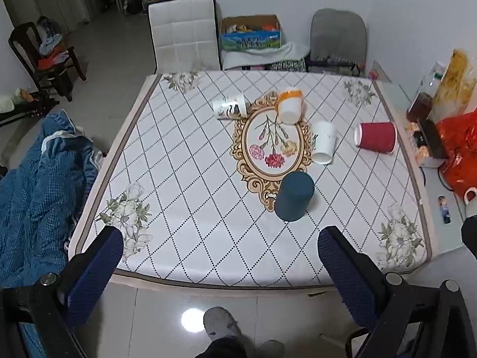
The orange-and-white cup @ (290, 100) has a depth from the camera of 0.637 metres.
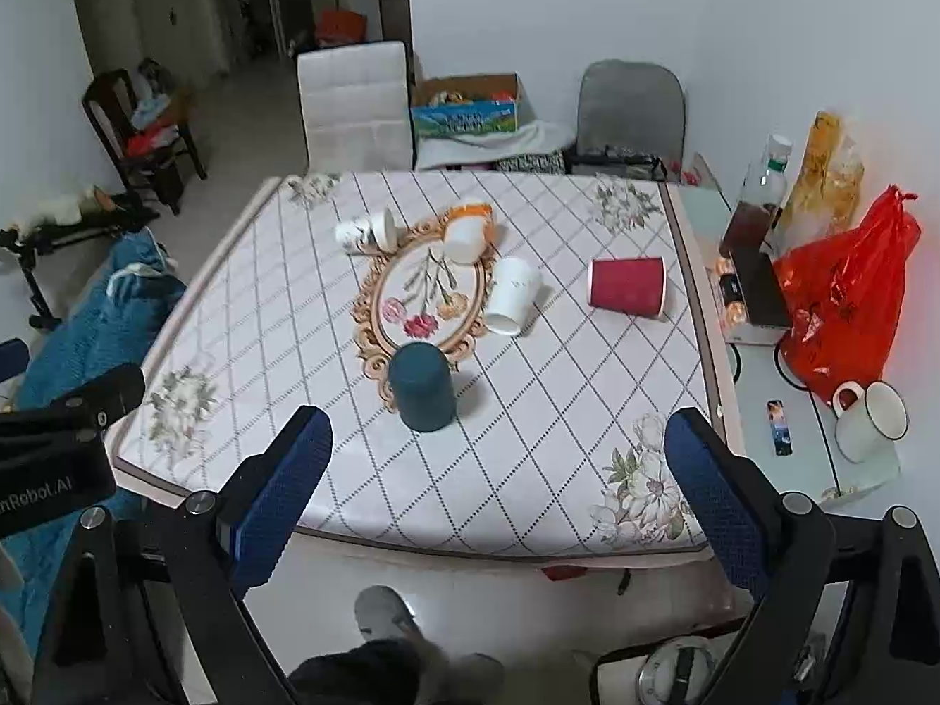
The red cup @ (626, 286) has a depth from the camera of 0.636 metres.
